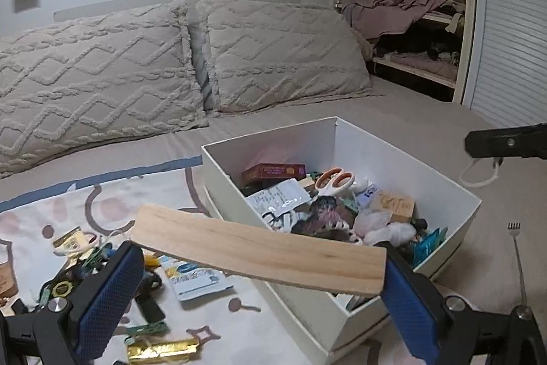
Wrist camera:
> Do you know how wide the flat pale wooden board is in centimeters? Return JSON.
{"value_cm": 1.9}
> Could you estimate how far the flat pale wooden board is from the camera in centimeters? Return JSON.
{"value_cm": 9.6}
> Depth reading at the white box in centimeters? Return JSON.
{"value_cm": 30.6}
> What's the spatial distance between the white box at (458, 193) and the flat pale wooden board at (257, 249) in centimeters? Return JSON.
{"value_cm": 34.6}
